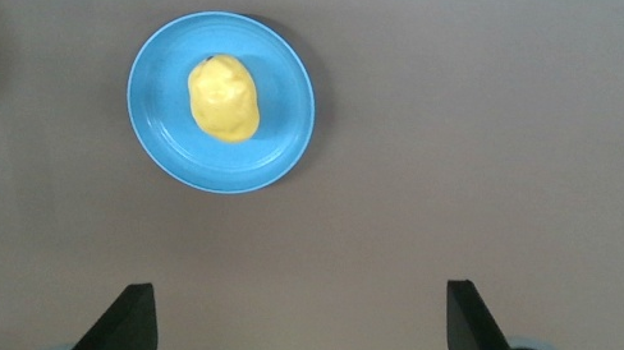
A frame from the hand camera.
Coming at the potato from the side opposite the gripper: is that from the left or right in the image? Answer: left
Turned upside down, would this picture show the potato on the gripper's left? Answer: no
